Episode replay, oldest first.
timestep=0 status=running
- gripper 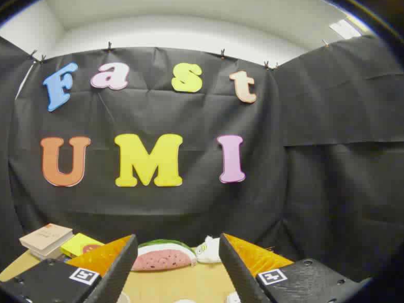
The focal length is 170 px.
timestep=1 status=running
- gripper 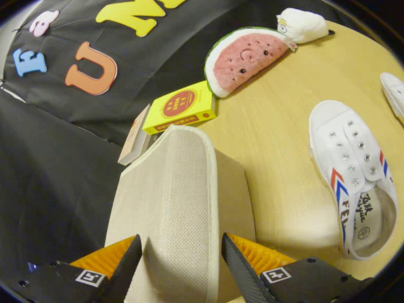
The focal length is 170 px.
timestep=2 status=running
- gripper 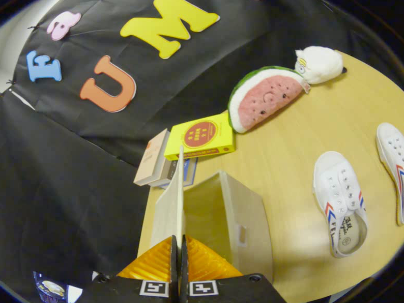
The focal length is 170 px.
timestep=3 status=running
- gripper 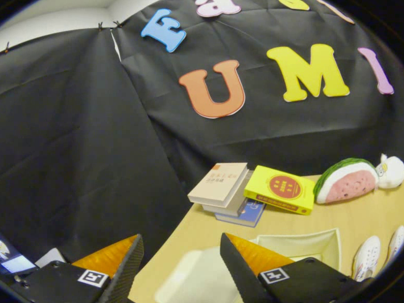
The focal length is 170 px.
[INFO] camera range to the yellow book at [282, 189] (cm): 53.1
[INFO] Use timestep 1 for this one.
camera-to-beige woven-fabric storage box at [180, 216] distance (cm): 12.6
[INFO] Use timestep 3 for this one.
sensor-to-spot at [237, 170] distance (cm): 69.4
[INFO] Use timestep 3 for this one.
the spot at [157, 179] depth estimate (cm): 93.6
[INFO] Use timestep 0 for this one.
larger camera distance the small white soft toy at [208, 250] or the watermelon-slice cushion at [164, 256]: small white soft toy
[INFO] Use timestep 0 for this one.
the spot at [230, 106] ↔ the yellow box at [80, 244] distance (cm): 118.9
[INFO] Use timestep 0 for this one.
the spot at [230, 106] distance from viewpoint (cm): 103.0
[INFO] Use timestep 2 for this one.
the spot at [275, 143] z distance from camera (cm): 45.4
